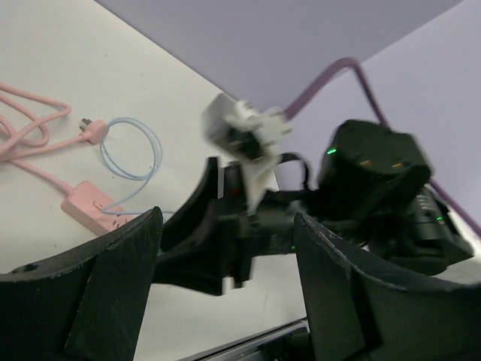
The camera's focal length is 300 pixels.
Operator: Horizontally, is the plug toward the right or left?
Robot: left
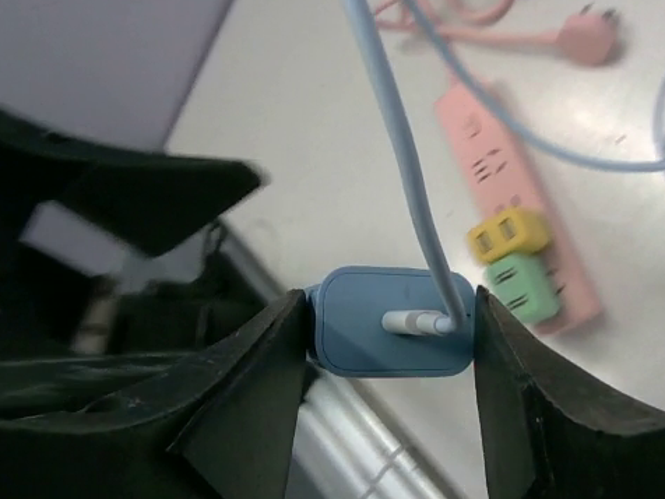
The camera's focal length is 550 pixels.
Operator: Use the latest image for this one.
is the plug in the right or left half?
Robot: right
